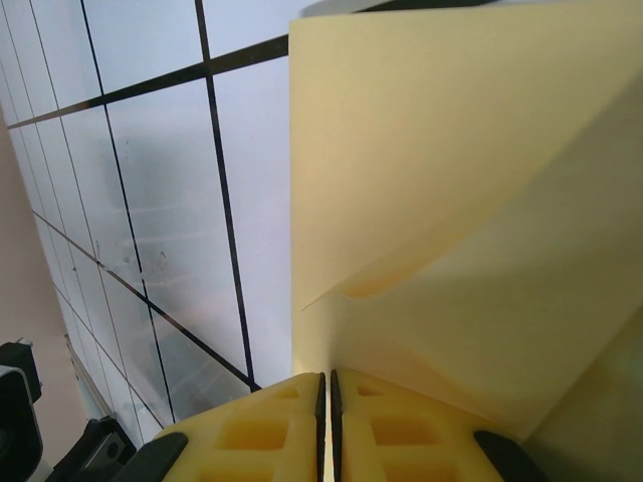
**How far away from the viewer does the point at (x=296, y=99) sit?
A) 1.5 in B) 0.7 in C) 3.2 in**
C

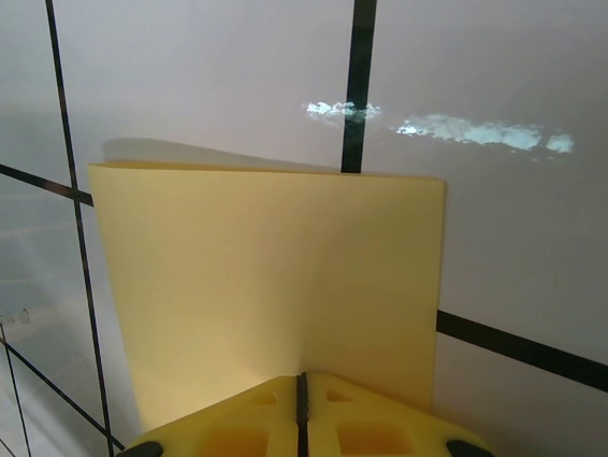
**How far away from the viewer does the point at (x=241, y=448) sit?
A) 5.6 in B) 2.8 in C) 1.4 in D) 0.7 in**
B

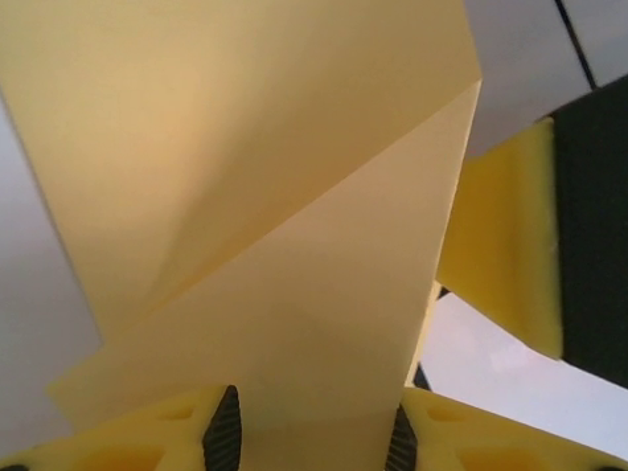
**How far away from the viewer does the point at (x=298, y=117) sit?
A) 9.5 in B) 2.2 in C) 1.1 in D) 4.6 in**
D

